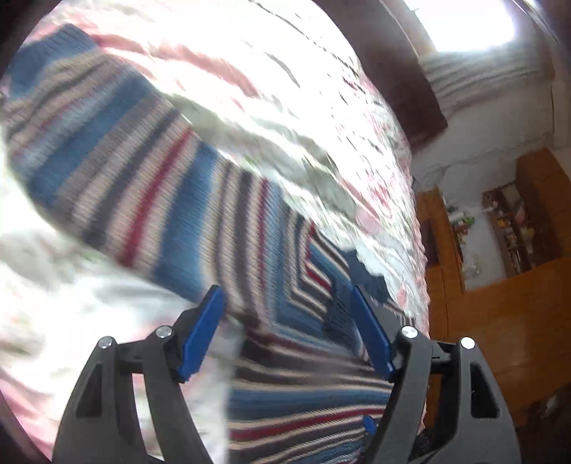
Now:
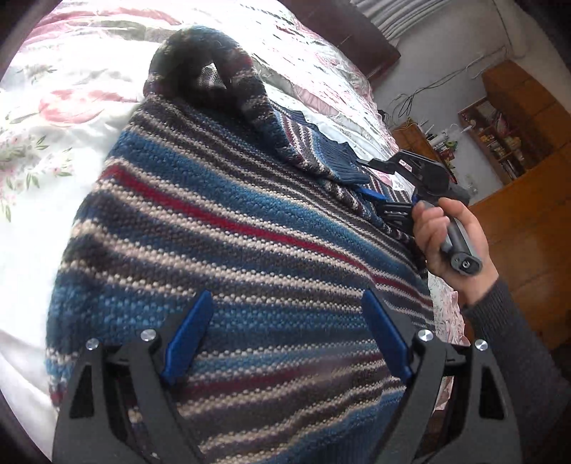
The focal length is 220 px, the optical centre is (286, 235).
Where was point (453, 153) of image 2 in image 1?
[467, 229]
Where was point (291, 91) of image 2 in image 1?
[352, 215]
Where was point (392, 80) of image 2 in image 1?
[432, 149]
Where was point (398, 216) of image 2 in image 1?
hidden
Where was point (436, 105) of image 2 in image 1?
[466, 180]
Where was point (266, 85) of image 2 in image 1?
[331, 209]
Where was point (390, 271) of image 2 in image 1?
[377, 406]
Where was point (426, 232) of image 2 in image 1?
hidden
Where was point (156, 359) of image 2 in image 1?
on the gripper
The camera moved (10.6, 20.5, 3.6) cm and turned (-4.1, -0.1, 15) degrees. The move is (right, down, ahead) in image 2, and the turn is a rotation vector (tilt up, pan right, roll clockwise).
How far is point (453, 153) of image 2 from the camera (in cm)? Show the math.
Match in image 1: (467, 229)
Lens distortion: too large to triangulate
Estimated depth ≈ 192.2 cm
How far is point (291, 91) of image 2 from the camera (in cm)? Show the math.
Match in image 1: (352, 215)
Lens distortion: too large to triangulate
Estimated depth ≈ 40.9 cm
